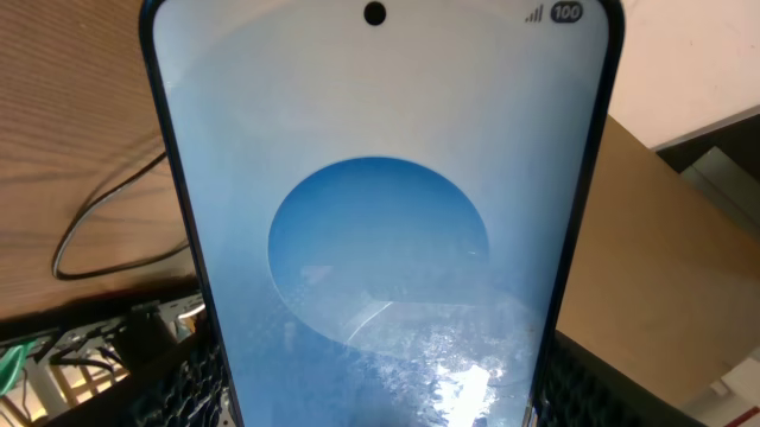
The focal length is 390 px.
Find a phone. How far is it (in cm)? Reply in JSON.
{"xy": [384, 125], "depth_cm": 6.8}
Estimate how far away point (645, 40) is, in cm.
54.4
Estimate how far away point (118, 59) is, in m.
0.248
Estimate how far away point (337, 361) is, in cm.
8.9
